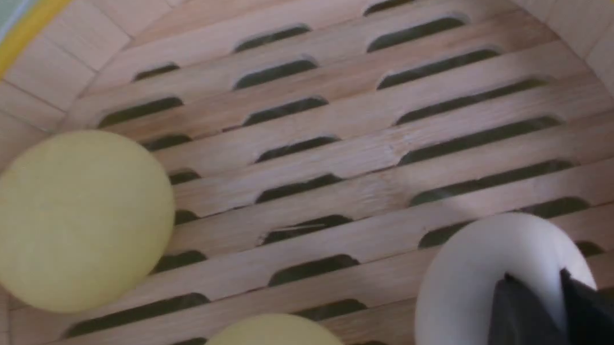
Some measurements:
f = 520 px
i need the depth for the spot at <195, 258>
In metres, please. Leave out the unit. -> 0.186
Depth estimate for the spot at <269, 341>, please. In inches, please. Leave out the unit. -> 5.6
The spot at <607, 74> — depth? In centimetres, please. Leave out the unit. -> 16.4
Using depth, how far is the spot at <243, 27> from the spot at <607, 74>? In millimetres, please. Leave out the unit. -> 128
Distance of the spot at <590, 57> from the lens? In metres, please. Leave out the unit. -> 0.167
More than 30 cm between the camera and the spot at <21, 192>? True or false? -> false
